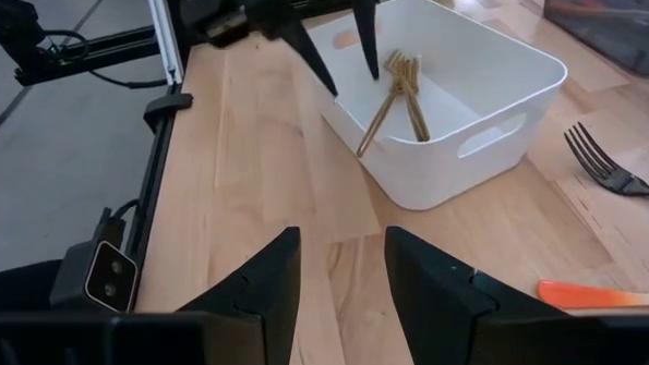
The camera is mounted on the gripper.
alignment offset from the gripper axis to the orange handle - 162 millimeters to the right and 86 millimeters down
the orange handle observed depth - 212 millimeters
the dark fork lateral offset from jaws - 217 millimeters to the right
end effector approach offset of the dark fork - 162 millimeters
